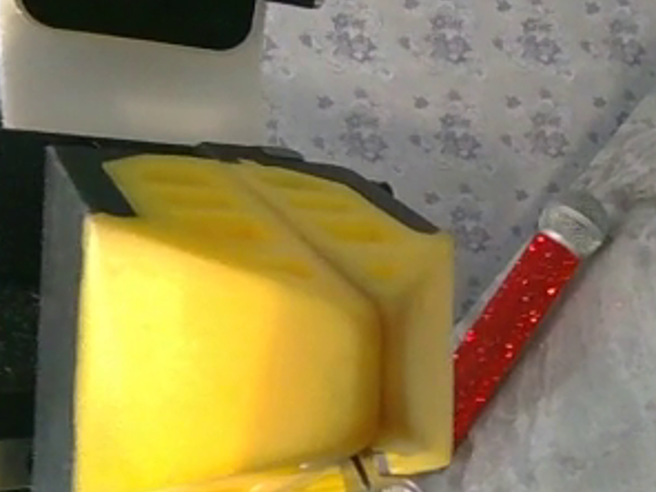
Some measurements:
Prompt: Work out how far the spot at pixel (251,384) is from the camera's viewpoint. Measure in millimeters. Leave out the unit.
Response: 94

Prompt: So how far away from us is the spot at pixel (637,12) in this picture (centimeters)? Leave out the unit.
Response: 78.4

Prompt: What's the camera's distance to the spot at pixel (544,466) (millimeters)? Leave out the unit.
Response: 510

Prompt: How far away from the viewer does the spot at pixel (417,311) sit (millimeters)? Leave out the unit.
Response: 97

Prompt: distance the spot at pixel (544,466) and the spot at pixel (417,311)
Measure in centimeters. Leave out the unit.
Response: 44.8

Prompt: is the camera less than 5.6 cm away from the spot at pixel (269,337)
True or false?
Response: false

